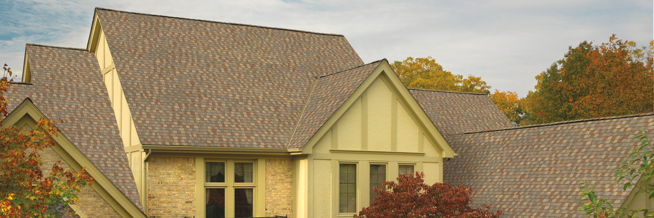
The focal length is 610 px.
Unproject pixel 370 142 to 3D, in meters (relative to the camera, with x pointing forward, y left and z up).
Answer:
(18.53, -1.32, -1.02)

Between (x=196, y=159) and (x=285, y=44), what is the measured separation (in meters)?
7.57

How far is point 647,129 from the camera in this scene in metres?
16.0

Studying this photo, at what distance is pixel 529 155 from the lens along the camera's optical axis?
1877cm

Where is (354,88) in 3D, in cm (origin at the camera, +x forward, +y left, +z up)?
(1836, -82, 62)

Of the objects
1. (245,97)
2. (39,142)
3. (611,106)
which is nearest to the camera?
(39,142)

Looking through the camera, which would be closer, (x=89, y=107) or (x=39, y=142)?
(x=39, y=142)

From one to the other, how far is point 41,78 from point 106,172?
4.46 m

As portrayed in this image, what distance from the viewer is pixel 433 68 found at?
5669 centimetres

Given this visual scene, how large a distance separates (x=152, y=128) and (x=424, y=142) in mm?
8345

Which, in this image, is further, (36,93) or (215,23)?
(215,23)

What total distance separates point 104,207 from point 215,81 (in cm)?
601

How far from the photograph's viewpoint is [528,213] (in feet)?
56.2

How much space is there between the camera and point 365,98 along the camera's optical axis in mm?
18516

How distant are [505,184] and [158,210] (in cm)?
1028

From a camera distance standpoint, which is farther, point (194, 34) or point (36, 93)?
point (194, 34)

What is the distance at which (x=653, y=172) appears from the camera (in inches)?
452

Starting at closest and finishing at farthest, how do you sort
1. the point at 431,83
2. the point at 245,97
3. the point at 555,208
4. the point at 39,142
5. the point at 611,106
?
the point at 39,142
the point at 555,208
the point at 245,97
the point at 611,106
the point at 431,83

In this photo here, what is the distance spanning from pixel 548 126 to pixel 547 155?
1.24 metres

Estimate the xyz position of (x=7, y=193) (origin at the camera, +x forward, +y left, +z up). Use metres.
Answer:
(11.42, 6.02, -1.59)

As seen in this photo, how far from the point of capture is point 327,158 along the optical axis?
17.9 meters

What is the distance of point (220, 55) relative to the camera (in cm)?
2112

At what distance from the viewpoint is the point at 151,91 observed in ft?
60.2
